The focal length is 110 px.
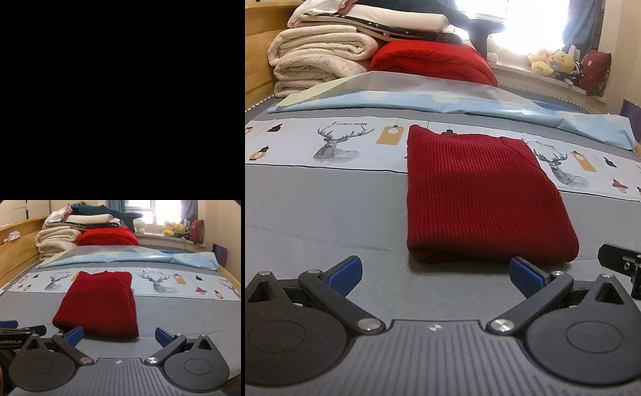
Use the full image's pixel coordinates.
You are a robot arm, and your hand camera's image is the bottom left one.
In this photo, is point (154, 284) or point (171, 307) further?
point (154, 284)

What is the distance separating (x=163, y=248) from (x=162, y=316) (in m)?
1.157

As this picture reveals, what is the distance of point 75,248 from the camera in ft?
2.960

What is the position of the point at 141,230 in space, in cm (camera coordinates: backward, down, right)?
(-127.8, -95.8, 30.2)

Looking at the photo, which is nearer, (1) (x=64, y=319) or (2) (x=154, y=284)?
(1) (x=64, y=319)

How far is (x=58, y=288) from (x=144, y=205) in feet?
7.494

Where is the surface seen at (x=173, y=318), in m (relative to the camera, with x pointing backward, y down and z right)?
(-0.370, 0.061, 0.194)

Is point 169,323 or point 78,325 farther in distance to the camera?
point 169,323

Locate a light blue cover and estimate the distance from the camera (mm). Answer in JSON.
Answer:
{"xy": [135, 257], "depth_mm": 837}

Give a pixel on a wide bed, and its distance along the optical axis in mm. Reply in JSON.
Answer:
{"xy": [180, 314], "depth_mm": 381}

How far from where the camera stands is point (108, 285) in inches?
14.57

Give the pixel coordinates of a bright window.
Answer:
(162, 209)

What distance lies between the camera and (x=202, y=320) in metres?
0.343

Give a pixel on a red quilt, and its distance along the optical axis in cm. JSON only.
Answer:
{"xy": [107, 236], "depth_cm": 86.7}

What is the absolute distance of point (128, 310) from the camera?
312 millimetres

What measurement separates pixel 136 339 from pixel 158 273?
0.478 meters

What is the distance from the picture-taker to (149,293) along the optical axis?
49.8 cm

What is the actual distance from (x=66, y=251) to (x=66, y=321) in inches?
34.55

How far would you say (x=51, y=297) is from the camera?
0.506 metres

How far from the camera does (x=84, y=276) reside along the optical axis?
47.6 cm

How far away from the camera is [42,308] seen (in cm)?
44.1
